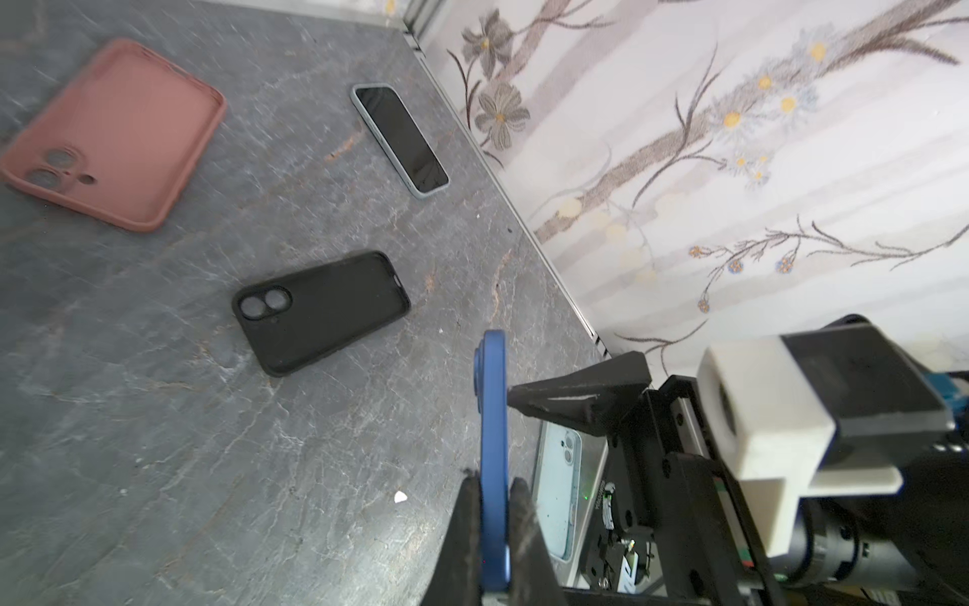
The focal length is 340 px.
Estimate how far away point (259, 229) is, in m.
0.300
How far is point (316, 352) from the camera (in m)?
0.296
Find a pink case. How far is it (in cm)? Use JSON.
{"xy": [114, 132], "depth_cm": 25.1}
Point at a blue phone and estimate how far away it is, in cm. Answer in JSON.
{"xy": [493, 445], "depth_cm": 9.2}
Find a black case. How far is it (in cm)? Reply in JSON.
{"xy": [324, 309], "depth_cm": 31.3}
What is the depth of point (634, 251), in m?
0.629
